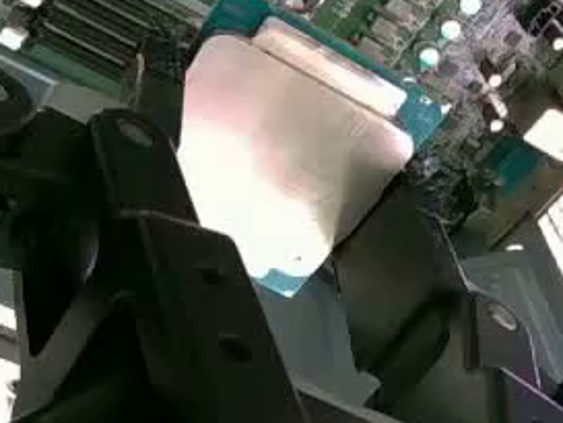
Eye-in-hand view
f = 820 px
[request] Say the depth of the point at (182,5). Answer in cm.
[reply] 32.4 centimetres
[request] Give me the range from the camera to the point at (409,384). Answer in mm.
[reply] 122 millimetres
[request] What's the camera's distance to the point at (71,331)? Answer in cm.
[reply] 9.3 centimetres
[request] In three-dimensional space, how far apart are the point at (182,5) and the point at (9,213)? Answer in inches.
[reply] 9.4 inches
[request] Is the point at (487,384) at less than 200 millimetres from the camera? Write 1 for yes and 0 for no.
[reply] 1
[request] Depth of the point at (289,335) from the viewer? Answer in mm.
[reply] 306 millimetres
